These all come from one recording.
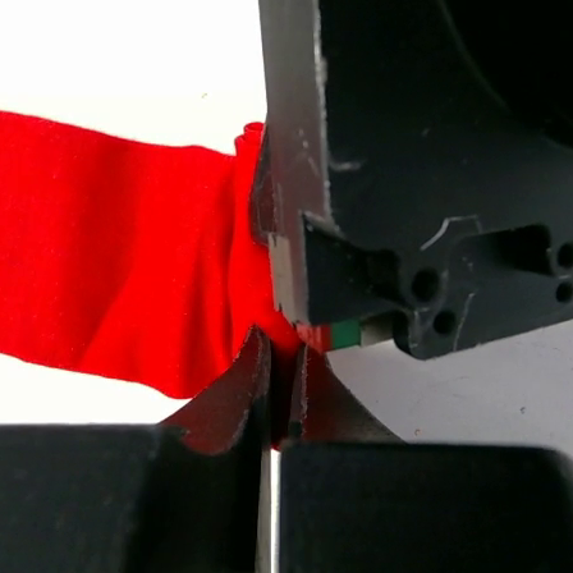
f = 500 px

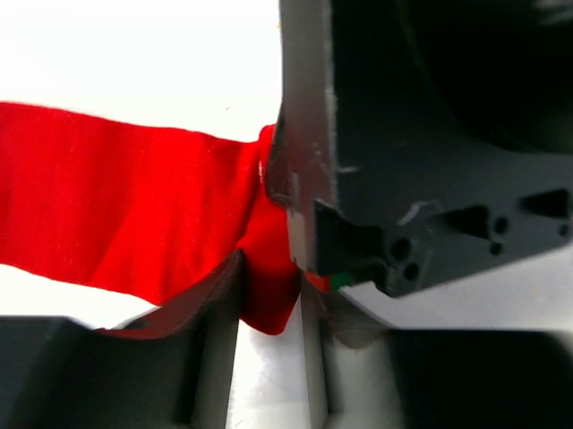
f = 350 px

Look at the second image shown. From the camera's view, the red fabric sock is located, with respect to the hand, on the left.
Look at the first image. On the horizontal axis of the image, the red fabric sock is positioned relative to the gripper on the left.
